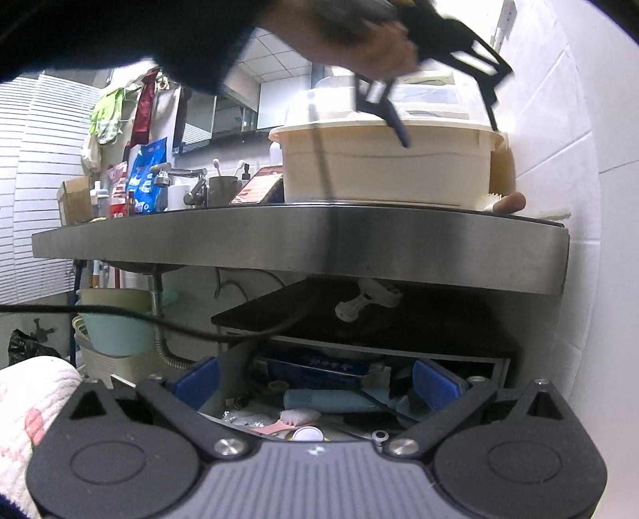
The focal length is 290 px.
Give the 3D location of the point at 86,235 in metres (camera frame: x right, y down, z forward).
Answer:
(-0.451, -0.111, 0.443)

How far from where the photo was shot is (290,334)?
1.436 feet

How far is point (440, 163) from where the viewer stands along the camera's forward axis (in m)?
0.432

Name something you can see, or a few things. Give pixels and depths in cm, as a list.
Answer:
- blue box (315, 367): 47.6 cm
- pale tube (331, 401): 42.5 cm
- open drawer (499, 367): 34.2 cm

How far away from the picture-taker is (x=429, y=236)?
26.6 cm

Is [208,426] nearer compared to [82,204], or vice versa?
[208,426]

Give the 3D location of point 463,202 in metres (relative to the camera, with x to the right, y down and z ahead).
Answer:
(0.242, -0.151, 0.445)

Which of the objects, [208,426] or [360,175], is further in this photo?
[360,175]

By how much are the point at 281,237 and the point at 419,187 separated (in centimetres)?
28.0

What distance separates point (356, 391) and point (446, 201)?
1.116 feet

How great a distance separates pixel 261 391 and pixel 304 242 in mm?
311

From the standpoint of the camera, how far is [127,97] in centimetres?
94.8

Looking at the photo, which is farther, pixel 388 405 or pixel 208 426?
pixel 388 405

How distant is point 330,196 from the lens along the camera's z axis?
0.502m

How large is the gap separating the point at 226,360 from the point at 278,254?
0.242 m

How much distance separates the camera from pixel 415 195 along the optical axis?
1.521 ft

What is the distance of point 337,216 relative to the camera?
28.6cm

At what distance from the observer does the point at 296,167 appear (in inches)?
19.61
